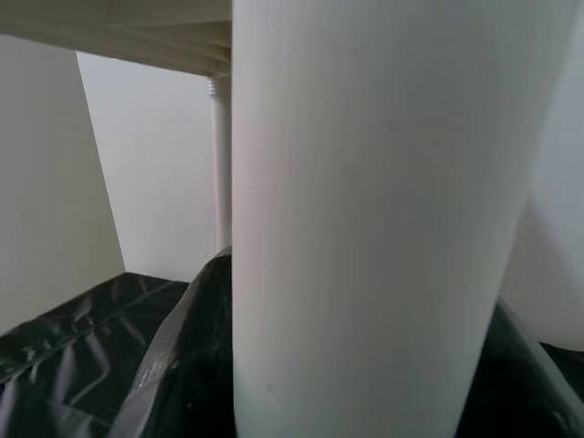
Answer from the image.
What's the length of the vector from the leg at (383, 220) to the spot at (197, 326) (mm)?
Answer: roughly 36 mm
Say the depth of the spot at (239, 346). In mm, please.
Answer: roughly 60 mm
Depth estimate for the leg at (383, 220), please. In mm, please.
Answer: roughly 54 mm
How much is the distance from the spot at (450, 413) to the spot at (239, 346) (mm)?
Answer: roughly 37 mm
the depth at the spot at (197, 326) (mm)?
Answer: roughly 63 mm
Is the spot at (113, 154) in front of the spot at (213, 293), as seen from the camera? Answer yes or no.
Answer: no
depth from camera for the spot at (327, 124)
In mm, please.
Answer: roughly 53 mm
Camera-to-spot at (452, 158) range (mm)?
Answer: roughly 52 mm
